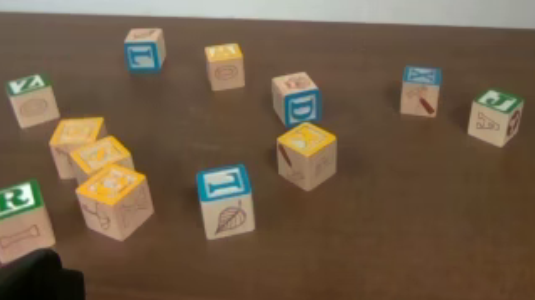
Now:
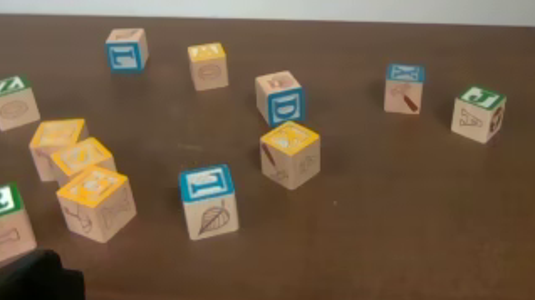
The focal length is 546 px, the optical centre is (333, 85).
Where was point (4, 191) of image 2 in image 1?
[24, 188]
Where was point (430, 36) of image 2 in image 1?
[446, 38]
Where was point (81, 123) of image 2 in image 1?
[100, 121]
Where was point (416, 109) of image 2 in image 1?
[433, 112]
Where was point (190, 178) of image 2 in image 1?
[207, 178]
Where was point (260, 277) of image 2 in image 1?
[276, 277]
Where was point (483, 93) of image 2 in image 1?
[501, 96]
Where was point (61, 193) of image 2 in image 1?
[80, 191]
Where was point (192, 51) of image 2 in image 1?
[209, 51]
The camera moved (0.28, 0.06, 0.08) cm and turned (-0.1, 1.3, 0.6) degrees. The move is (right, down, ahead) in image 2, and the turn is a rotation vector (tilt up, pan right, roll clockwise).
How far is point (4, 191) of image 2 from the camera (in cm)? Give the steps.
Same point in image 1: (24, 188)
Lens distortion: small
Corrected for the turn = (24, 188) rotated by (0.1, -1.3, -0.6) degrees = (9, 192)
Shift in x = 9 - 4 = 5 px, too small to triangulate
Depth by eye ≈ 32.2 cm
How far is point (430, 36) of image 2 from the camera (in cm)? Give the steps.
Same point in image 1: (446, 38)
Lens distortion: small
Corrected for the turn = (446, 38) rotated by (0.1, -1.3, -0.6) degrees = (433, 36)
Shift in x = 433 - 430 = 3 px, too small to triangulate
Depth by eye ≈ 60.1 cm
